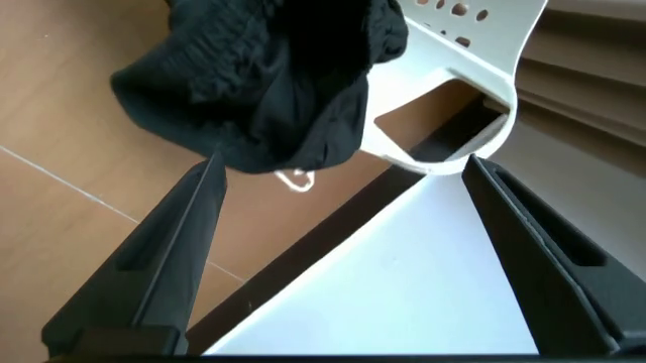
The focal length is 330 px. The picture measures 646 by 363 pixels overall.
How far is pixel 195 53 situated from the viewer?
0.667 ft

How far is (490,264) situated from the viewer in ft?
2.191

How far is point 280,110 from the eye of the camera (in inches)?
9.47

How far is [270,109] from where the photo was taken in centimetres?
23.9
